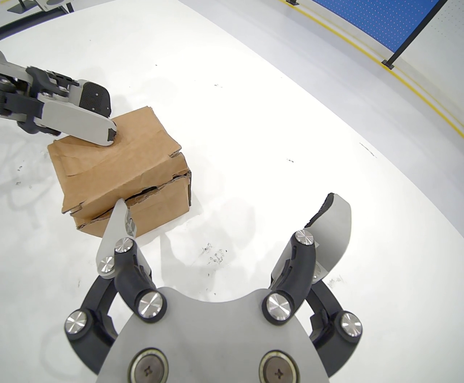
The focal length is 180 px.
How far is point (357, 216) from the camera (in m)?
0.226
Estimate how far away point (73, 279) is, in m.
0.166
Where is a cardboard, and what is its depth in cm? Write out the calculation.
Pixel: (144, 169)
Edges: (63, 200), (183, 155)
Size in pixels = √((183 - 63)² + (200 - 155)²) = 128 px
Physical size ≈ 8.7 cm
Depth = focal length × physical size / size in pixels = 180 × 8.7 / 128 = 12.2 cm
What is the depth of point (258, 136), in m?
0.259
